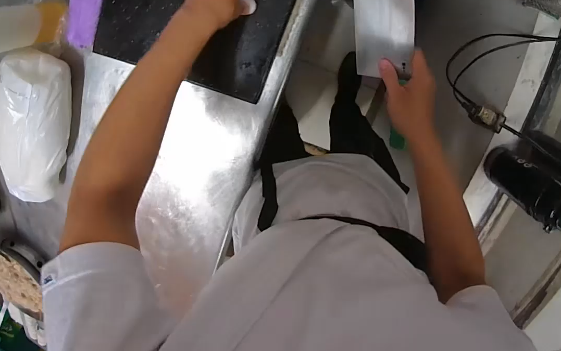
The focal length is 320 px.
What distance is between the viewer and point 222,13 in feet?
1.124

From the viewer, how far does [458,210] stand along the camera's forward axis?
38.1 cm

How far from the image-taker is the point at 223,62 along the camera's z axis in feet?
1.558

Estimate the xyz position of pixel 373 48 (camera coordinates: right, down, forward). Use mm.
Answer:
(134, -180, 420)

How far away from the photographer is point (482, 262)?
1.184 feet

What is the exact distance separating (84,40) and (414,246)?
65.5 centimetres

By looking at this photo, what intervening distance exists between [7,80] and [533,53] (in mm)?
995

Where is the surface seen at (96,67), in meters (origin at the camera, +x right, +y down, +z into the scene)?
(-0.337, -0.187, 0.490)

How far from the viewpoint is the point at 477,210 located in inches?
25.17

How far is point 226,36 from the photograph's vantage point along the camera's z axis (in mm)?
457

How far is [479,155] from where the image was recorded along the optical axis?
59.5 cm

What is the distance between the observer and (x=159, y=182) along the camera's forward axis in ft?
1.979

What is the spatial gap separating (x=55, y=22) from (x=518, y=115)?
3.076 feet

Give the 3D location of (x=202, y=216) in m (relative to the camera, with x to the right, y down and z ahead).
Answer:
(-0.158, 0.084, 0.638)

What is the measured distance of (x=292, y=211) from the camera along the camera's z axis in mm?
469

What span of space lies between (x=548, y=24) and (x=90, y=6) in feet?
2.946
